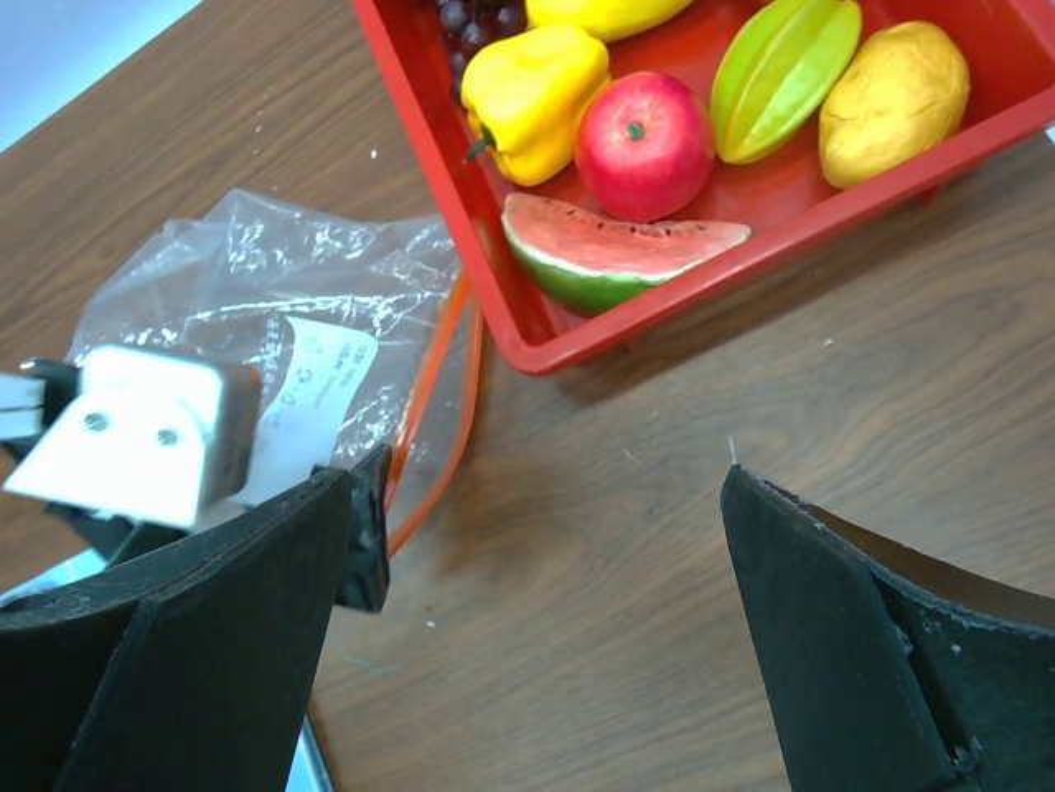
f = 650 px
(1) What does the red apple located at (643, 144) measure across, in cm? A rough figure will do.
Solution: approximately 7 centimetres
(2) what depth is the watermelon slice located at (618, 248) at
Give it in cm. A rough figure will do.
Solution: approximately 37 centimetres
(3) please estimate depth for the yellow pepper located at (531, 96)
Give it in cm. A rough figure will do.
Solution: approximately 35 centimetres
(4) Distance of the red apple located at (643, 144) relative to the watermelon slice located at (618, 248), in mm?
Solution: approximately 58 millimetres
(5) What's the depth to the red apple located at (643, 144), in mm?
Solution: approximately 330 millimetres
